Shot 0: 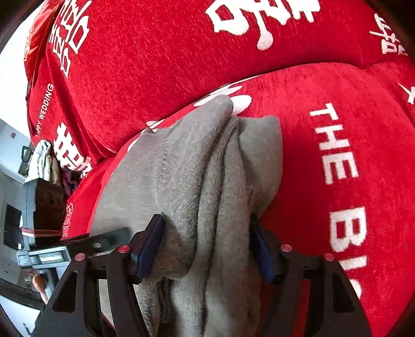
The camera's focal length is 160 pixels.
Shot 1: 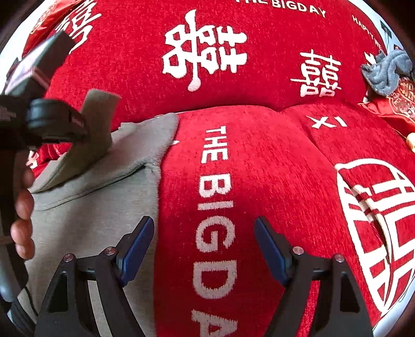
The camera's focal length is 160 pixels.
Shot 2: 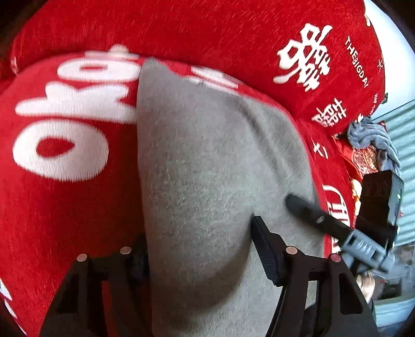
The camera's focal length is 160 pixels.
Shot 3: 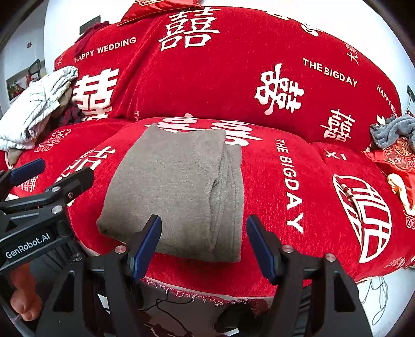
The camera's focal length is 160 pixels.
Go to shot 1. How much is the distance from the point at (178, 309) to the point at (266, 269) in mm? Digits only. 73
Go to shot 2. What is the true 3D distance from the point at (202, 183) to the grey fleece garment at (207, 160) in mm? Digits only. 21
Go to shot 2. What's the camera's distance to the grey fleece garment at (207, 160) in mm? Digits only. 127
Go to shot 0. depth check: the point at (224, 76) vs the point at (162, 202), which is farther point at (224, 76)
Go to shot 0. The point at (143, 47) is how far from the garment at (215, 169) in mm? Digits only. 261
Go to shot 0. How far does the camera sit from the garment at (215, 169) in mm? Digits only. 113
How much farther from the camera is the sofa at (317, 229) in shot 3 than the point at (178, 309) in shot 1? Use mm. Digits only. 135
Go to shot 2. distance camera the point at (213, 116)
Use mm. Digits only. 157
